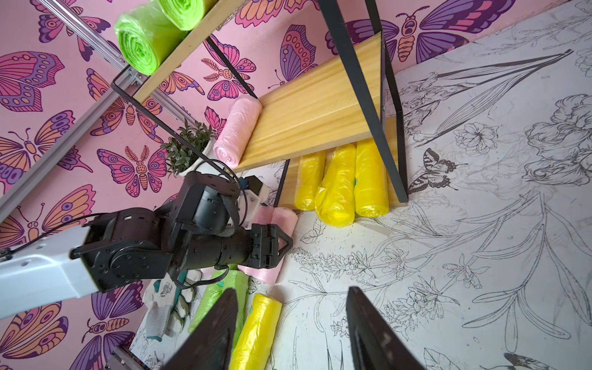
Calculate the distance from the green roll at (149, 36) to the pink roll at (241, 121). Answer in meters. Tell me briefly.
I get 0.17 m.
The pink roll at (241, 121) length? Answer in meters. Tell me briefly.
0.13 m.
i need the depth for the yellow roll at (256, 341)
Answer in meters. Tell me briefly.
Estimated at 0.33 m.
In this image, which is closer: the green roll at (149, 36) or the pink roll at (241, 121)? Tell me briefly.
Going with the green roll.
